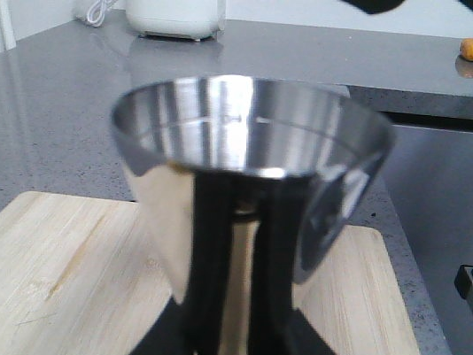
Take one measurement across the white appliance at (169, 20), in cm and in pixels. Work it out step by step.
Physical size ≈ 20.9 cm
Endpoints: (127, 20), (224, 20)
Apparent size = 224 − 127 = 97 px
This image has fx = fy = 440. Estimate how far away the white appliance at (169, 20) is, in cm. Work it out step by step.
Distance from the camera = focal length × physical size ÷ apparent size = 440 × 20.9 ÷ 97 = 94.8 cm
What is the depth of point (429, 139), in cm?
76.1
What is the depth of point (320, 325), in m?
0.246
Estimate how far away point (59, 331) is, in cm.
23.0
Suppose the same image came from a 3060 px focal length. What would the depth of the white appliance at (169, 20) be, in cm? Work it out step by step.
Distance from the camera = focal length × physical size ÷ apparent size = 3060 × 20.9 ÷ 97 = 659.3 cm
